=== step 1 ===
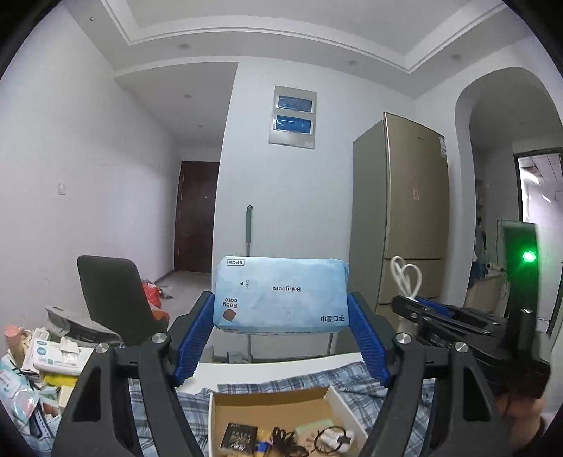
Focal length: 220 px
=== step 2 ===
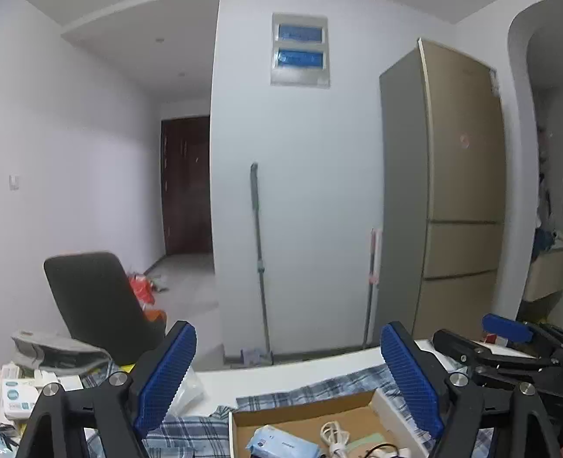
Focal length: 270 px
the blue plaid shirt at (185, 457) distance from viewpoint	23 cm
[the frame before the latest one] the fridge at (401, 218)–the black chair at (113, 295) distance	145 cm
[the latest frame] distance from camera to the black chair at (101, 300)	76 cm
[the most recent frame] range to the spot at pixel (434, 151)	92 cm
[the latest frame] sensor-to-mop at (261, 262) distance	141 cm
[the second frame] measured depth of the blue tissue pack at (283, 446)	24 cm
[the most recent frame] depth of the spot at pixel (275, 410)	33 cm
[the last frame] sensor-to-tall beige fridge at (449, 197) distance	96 cm
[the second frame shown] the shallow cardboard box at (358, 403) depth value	36 cm
